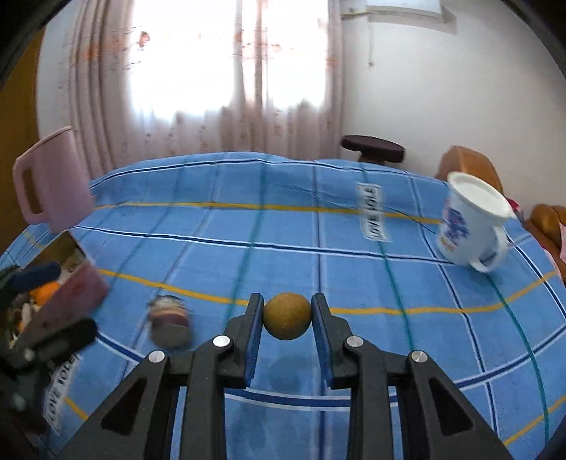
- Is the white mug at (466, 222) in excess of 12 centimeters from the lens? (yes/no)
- yes
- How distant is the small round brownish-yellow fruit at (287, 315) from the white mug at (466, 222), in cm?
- 22.5 centimeters
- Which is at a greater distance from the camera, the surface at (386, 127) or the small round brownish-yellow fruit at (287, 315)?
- the surface at (386, 127)
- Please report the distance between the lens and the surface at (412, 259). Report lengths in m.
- 0.225 meters
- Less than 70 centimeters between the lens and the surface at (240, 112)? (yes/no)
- no
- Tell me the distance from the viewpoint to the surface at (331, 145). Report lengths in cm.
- 209.5 centimeters
